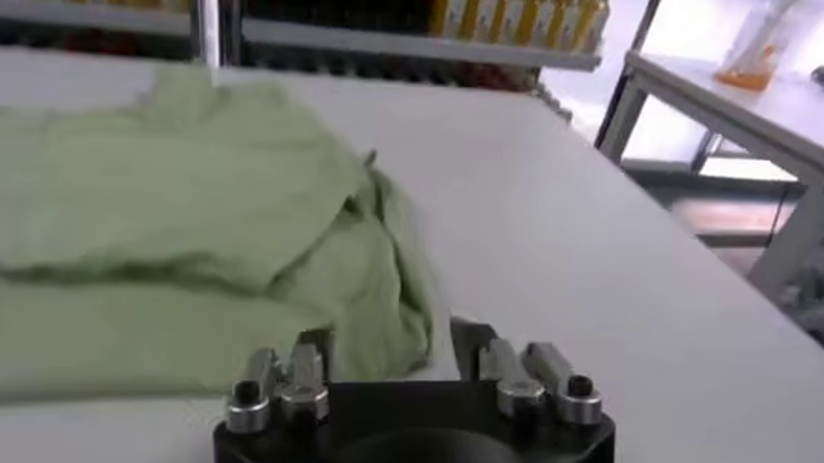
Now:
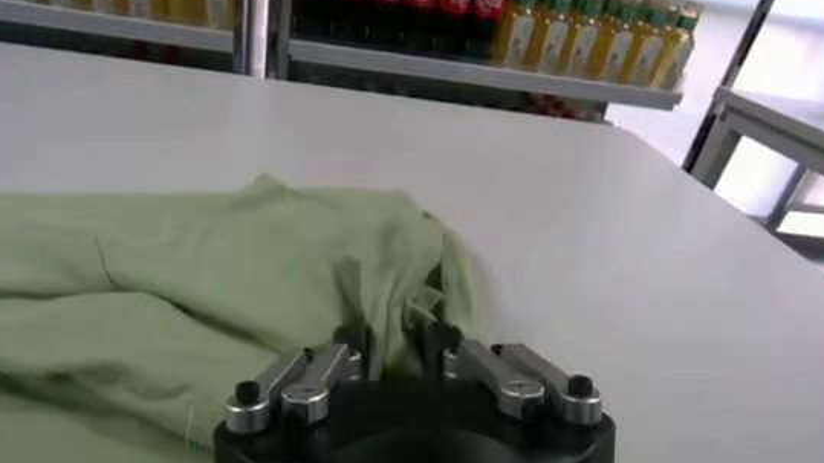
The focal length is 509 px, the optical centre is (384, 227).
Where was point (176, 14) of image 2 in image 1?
[131, 0]
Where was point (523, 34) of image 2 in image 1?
[458, 8]
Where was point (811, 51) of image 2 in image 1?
[721, 9]
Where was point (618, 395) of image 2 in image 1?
[499, 286]
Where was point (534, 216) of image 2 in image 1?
[453, 172]
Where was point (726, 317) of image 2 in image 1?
[584, 235]
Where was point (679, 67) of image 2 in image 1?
[598, 33]
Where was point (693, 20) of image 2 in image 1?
out of view
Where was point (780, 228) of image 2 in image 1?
[702, 171]
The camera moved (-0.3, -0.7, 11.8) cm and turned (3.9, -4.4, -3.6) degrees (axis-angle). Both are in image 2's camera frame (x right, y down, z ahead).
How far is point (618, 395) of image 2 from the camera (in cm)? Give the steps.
Match in image 1: (499, 286)
Lens distortion: small
Corrected for the turn = (499, 286) rotated by (-3.9, 4.4, 3.6) degrees = (537, 332)
Parallax in x = 537 - 618 = -81 px
Pixels from centre = 537 - 384 = 153 px
Depth = (focal length * move right - pixels from centre * move ahead) / parallax = (509 * (-0.3) - 153 * 11.8) / (-81) = (-152.7 - 1805.4) / (-81) = -1958.1 / (-81) = 24.2 cm
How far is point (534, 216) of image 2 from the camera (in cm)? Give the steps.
Match in image 1: (453, 172)
Lens distortion: small
Corrected for the turn = (453, 172) rotated by (-3.9, 4.4, 3.6) degrees = (495, 212)
Parallax in x = 495 - 534 = -39 px
Pixels from centre = 495 - 384 = 111 px
Depth = (focal length * move right - pixels from centre * move ahead) / parallax = (509 * (-0.3) - 111 * 11.8) / (-39) = (-152.7 - 1309.8) / (-39) = -1462.5 / (-39) = 37.5 cm
